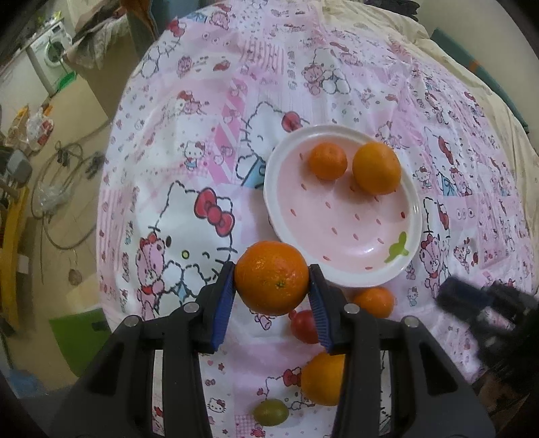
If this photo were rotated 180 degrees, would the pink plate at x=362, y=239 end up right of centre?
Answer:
No.
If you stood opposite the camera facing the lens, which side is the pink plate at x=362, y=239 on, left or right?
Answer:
Left.
